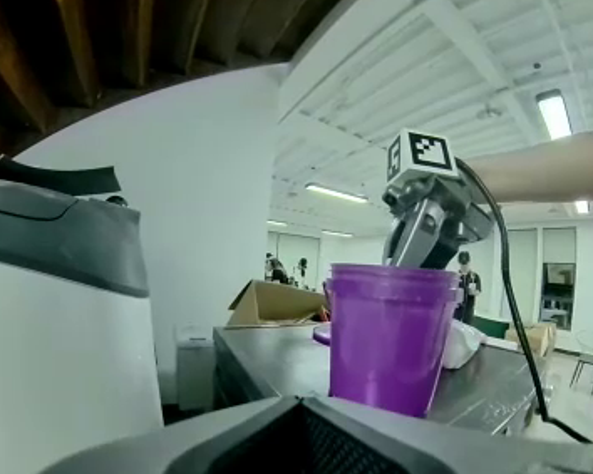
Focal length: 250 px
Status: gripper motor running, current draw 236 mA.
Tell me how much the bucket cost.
The photo doesn't show what the bucket cost, so I can't tell.

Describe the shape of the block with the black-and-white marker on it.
It is shaped like a cube.

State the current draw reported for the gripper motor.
236 mA

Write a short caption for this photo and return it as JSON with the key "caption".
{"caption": "A hand-held gripper reaches into a purple bucket on a table in a bright workspace."}

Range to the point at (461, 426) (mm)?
Roughly 200 millimetres from the viewpoint.

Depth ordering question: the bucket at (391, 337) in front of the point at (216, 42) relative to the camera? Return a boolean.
true

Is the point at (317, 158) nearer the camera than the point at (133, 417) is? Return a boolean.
false

